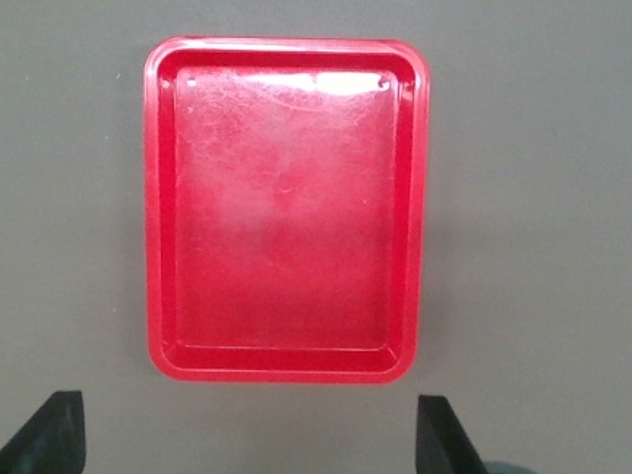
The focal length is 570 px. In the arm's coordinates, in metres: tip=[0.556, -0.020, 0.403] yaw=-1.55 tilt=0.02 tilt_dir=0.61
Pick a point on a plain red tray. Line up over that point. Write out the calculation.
Plain red tray: at (284, 144)
Going straight down, the gripper lands at: (282, 219)
Gap right in the image ≈ 0.004 m
Gap up in the image ≈ 0.074 m
Image right, in the arm's axes = (cos(yaw), sin(yaw)) = (cos(-1.55), sin(-1.55)) = (0.021, -1.000)
Image up, in the arm's axes = (-sin(yaw), cos(yaw)) = (1.000, 0.021)
Move = gap right * image right + gap up * image up = 0.004 * (0.021, -1.000) + 0.074 * (1.000, 0.021) = (0.074, -0.002) m
Target = tip + move = (0.556, -0.020) + (0.074, -0.002) = (0.630, -0.022) m
Distance to move = sqrt(0.074^2 + (-0.002)^2) = 0.074 m
Lined up before moving (within 0.02 m)? 0.074 >= 0.02, so no
